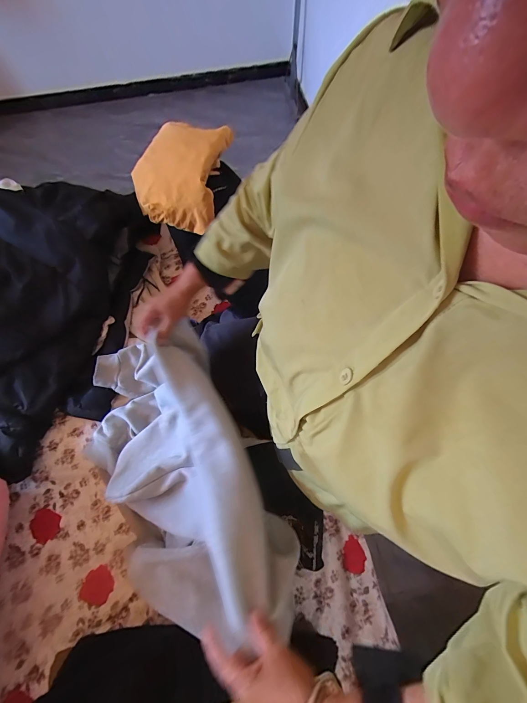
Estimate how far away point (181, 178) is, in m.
0.773
